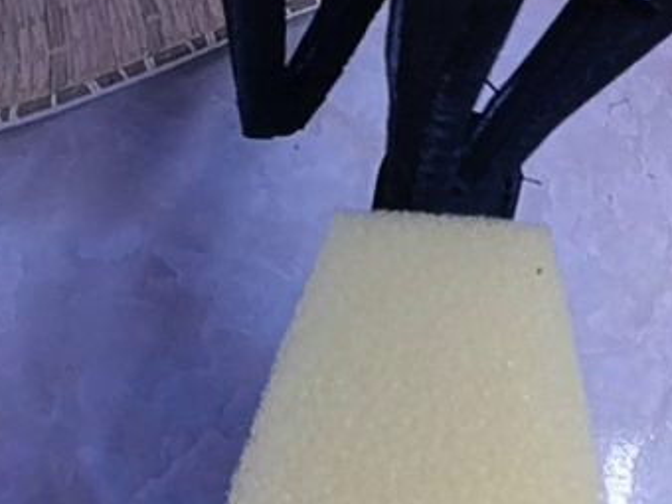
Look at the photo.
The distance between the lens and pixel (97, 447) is 22.8 cm.
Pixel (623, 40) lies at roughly 10.9 cm from the camera.
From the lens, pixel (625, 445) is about 23.9 cm away.
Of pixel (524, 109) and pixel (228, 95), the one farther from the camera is pixel (228, 95).
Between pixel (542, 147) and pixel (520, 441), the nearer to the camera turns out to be pixel (520, 441).
